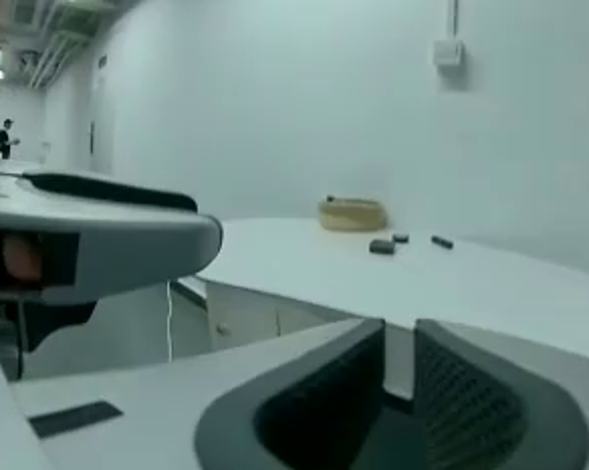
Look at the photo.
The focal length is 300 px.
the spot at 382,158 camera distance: 100 cm
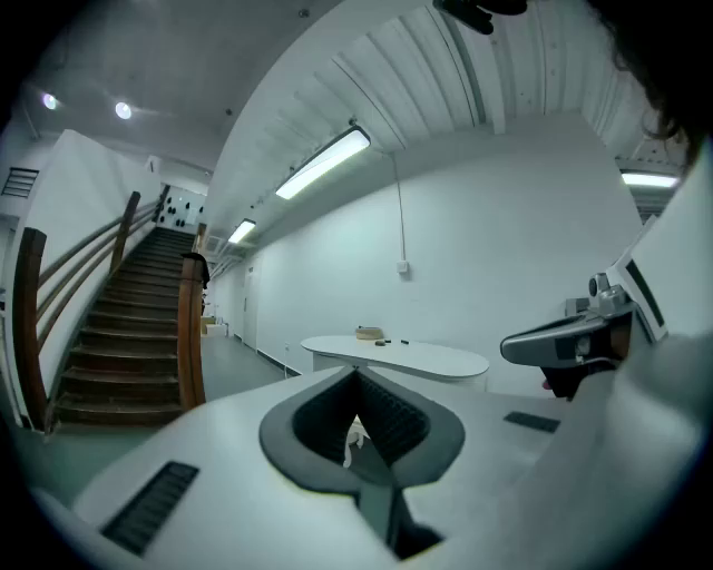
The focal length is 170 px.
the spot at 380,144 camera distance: 142 cm
